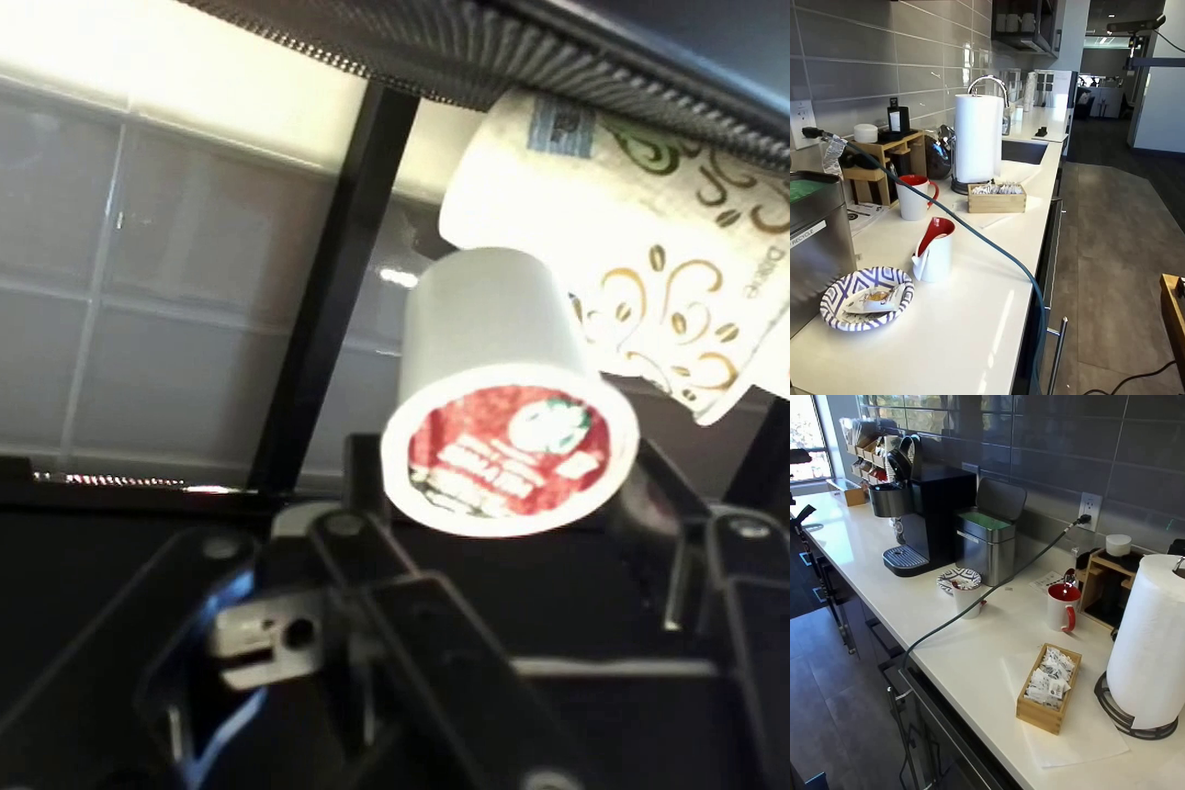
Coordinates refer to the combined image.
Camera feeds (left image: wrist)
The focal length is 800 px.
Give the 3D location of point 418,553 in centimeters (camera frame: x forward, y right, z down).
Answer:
(58.8, 1.7, 11.6)

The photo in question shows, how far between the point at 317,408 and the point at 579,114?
0.32 meters

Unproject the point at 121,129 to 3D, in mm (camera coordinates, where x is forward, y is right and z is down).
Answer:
(426, -148, -144)

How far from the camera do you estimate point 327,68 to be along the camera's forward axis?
46.3cm

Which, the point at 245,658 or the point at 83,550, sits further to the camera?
the point at 83,550

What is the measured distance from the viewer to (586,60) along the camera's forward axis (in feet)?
0.58

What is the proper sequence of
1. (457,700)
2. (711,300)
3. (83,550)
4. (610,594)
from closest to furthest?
(457,700), (711,300), (83,550), (610,594)

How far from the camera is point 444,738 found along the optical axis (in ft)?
0.25

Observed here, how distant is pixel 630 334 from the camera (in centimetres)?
26.9

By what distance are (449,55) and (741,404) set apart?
24.02 inches

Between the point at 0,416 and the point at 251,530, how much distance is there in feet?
0.55

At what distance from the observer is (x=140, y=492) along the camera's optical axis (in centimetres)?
50.1

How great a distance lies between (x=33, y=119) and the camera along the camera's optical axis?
0.41 meters

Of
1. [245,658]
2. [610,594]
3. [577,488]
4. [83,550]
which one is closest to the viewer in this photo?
[245,658]

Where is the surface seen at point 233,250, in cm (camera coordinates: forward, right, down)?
(48.9, -10.0, -8.9)

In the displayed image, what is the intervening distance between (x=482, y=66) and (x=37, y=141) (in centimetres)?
26.0

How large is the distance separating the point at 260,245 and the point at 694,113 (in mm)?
328

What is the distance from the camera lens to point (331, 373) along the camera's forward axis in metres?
0.54

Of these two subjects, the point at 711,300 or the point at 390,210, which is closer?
the point at 711,300

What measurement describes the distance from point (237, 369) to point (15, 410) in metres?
0.14

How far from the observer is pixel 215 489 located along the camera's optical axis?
0.55 m

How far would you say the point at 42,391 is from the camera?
47.3 cm
